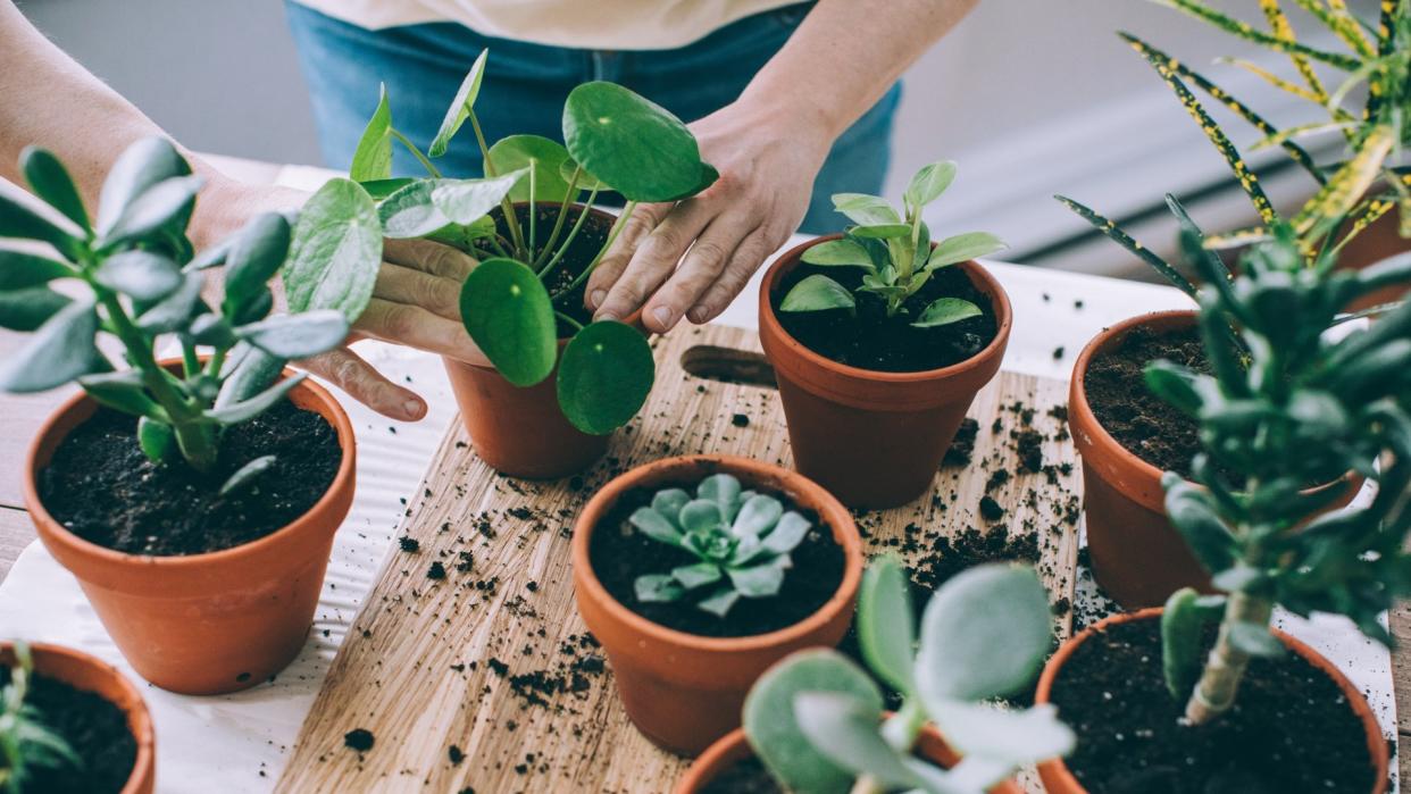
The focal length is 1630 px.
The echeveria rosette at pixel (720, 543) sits 65.4 cm from the camera.
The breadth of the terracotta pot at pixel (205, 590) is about 13.3 cm.
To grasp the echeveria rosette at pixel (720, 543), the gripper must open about 7.0 cm.
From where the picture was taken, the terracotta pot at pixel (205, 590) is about 66.1 cm away.
